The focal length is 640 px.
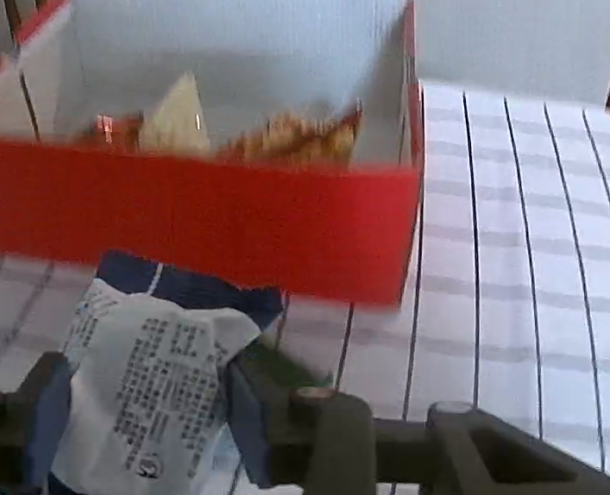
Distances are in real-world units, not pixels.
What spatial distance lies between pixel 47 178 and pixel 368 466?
30.3 cm

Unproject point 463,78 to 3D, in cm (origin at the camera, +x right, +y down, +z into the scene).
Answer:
(34.1, -33.9, 128.0)

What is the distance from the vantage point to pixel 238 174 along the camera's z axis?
0.309m

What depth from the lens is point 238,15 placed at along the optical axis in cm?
47.6

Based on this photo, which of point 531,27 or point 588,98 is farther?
point 588,98

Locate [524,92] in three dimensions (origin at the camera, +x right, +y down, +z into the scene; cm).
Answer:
(47.8, -31.5, 128.6)

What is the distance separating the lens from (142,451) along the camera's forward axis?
0.133 metres

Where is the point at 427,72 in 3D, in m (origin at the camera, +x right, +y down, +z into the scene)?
(0.263, -0.352, 1.276)

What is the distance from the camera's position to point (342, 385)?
1.124 feet

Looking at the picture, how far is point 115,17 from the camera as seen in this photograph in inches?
18.97

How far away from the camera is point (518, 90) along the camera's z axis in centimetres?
128.3

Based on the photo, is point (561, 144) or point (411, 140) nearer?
point (411, 140)

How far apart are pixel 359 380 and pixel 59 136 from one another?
12.46 inches

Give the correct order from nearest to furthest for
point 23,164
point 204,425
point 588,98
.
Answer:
point 204,425
point 23,164
point 588,98

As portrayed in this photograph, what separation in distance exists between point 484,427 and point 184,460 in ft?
0.228

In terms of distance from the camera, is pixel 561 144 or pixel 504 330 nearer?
pixel 504 330

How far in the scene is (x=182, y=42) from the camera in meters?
0.494

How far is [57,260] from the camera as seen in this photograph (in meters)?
0.393

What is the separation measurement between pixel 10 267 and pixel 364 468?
37.1 cm

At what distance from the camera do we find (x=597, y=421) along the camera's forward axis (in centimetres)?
32.7

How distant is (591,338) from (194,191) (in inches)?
10.05

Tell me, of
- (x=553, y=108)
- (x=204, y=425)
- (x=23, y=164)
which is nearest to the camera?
(x=204, y=425)

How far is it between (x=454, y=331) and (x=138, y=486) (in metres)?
0.270
